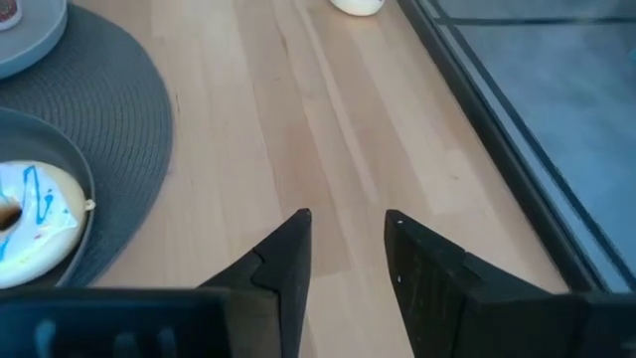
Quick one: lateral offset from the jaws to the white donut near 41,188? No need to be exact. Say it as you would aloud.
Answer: seven inches left
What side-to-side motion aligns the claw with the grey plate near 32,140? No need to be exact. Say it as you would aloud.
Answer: nine inches left
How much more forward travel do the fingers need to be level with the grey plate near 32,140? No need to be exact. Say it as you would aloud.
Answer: six inches
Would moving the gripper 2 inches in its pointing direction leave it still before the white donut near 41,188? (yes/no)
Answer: yes
